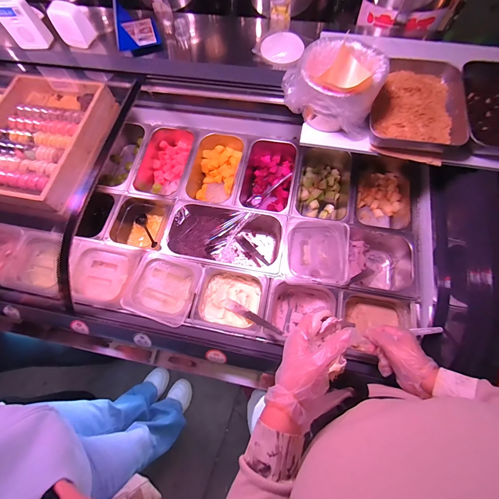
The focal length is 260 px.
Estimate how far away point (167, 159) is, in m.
0.825
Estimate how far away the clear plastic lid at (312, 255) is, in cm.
68.6
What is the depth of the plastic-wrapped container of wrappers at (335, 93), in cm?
58.4
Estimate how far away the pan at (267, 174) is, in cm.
83.5
